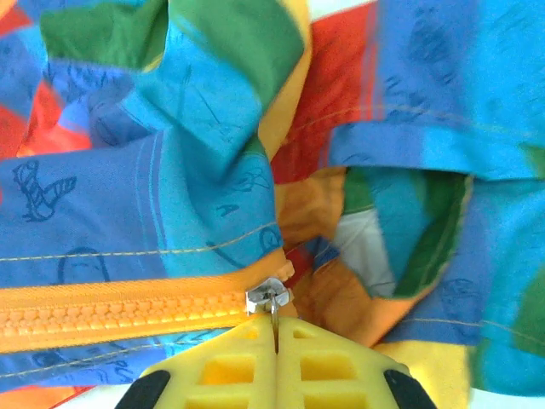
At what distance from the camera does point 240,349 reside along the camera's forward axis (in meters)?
0.072

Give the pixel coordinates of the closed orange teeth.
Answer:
(129, 311)

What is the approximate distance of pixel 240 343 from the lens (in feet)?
0.243

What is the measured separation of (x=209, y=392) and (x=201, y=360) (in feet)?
0.036

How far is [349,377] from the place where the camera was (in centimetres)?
6.9

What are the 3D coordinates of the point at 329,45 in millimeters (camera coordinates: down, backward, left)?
(-89, -183, -31)

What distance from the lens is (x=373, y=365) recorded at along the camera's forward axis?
65 mm

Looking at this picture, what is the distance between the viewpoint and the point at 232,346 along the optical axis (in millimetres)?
73

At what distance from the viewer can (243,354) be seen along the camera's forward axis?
7.0cm

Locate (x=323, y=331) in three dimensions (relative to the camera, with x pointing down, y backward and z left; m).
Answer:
(0.029, -0.080, -0.012)

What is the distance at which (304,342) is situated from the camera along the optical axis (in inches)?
2.95

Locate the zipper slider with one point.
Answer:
[271, 295]

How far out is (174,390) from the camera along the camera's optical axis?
0.058 m
